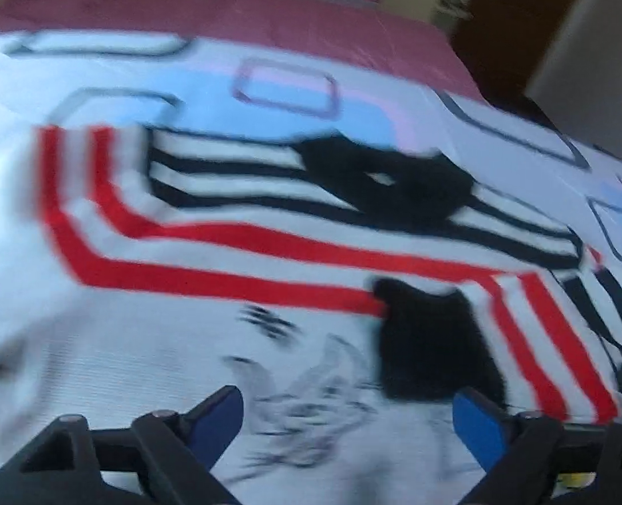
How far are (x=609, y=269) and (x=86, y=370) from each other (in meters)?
0.41

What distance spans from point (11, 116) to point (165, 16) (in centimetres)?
122.9

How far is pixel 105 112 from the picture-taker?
0.32 metres

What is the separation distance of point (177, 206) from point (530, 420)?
0.755 feet

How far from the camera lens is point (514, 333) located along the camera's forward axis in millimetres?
248

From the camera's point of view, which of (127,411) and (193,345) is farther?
(193,345)

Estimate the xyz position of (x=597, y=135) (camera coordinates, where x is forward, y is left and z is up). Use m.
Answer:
(2.336, -1.909, 0.849)

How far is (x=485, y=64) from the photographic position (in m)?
2.89

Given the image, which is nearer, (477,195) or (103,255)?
(103,255)

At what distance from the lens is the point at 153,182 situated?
26.7 cm

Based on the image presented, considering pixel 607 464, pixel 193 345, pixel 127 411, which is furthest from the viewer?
pixel 193 345

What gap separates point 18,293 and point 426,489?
22.2 cm

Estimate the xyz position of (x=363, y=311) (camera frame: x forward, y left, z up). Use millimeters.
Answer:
(234, -29, -33)

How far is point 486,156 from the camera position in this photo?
42.4 cm

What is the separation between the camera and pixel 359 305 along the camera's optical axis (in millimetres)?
237

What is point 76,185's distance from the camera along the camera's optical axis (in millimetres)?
242

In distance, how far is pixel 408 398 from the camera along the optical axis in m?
0.20

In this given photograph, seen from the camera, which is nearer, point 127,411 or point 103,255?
point 127,411

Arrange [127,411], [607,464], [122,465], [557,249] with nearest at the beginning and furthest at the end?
[607,464] < [122,465] < [127,411] < [557,249]

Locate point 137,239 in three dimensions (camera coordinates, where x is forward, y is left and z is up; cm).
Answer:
(22.7, 9.9, 0.9)

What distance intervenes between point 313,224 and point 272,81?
0.734ft

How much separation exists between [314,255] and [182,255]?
0.08 meters

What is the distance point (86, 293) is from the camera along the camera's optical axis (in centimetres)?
19.3
